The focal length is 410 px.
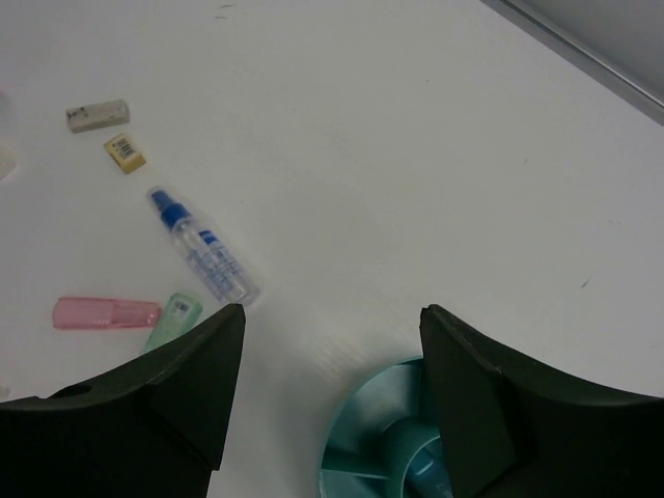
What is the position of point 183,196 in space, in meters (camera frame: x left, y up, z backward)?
(0.145, 0.053, -0.378)

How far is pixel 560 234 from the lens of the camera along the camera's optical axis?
0.391 meters

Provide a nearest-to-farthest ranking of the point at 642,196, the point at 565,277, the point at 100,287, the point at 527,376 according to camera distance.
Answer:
the point at 527,376 → the point at 100,287 → the point at 565,277 → the point at 642,196

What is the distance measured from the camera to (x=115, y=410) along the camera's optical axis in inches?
2.47

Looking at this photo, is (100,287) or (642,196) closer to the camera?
(100,287)

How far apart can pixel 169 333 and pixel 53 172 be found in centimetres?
19.6

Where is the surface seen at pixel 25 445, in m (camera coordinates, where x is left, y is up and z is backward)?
(0.037, -0.023, -0.048)

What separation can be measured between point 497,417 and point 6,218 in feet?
1.432

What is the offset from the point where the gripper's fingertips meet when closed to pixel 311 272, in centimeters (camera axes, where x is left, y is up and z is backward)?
(2.2, 0.5, -21.5)

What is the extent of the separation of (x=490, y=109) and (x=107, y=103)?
15.21 inches

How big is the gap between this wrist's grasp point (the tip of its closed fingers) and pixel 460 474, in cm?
6.6

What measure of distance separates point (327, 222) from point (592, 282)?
25.5cm

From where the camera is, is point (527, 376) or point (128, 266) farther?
point (128, 266)

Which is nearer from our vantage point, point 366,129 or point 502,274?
point 502,274

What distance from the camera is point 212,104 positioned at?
409mm

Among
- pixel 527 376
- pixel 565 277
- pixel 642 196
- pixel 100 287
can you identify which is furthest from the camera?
pixel 642 196

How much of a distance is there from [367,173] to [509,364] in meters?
0.326

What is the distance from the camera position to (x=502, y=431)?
78 millimetres

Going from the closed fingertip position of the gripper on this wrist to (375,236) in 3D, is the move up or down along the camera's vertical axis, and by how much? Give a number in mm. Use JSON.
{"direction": "up", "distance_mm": 38}

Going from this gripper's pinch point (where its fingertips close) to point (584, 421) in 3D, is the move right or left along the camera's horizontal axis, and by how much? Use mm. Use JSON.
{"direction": "right", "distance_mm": 35}

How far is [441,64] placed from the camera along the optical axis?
0.444 meters

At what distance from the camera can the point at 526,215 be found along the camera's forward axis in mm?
395

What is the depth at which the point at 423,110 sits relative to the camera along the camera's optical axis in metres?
0.424

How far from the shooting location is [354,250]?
0.373m

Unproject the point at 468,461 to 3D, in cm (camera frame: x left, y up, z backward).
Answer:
(-3.1, -5.0, -9.8)

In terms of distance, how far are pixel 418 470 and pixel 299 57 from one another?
401 mm

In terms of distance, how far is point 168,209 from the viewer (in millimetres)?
350
